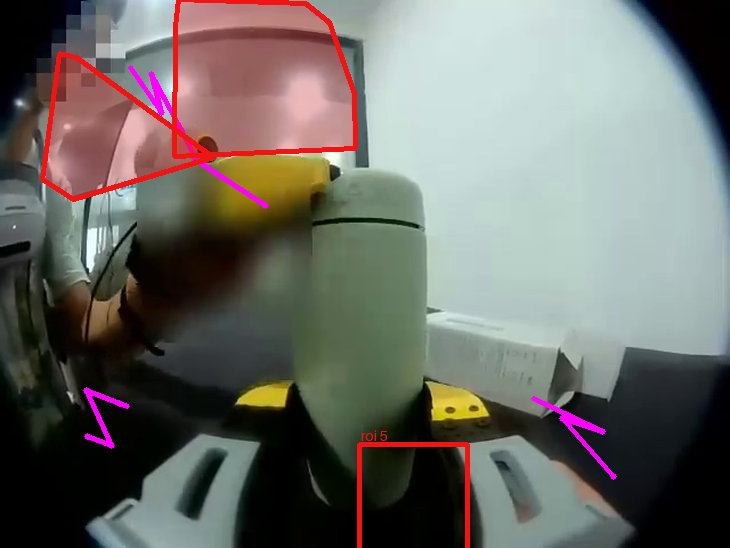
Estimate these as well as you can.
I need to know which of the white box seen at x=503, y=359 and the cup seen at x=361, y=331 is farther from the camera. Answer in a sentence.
Of the white box seen at x=503, y=359 and the cup seen at x=361, y=331, the more remote from the camera is the white box.

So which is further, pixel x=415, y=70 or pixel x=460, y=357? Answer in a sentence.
Measured from the camera, the farther of pixel x=415, y=70 and pixel x=460, y=357 is pixel x=415, y=70.

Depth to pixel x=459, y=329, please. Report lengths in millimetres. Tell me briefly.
The depth of pixel x=459, y=329 is 224 mm.

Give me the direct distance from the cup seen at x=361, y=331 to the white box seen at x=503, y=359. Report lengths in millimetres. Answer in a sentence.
From the cup seen at x=361, y=331 to the white box seen at x=503, y=359 it is 171 mm.

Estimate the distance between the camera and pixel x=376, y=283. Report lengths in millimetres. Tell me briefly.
The distance between the lens and pixel x=376, y=283 is 77 mm.

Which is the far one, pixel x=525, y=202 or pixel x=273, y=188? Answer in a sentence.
Depth comparison of pixel x=525, y=202 and pixel x=273, y=188: the farther is pixel x=525, y=202.

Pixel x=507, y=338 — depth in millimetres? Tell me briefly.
Measured from the camera, pixel x=507, y=338 is 180 mm away.

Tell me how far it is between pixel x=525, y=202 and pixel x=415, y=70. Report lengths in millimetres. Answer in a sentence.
Measured in 3D, the distance from pixel x=525, y=202 to pixel x=415, y=70 is 675 mm.

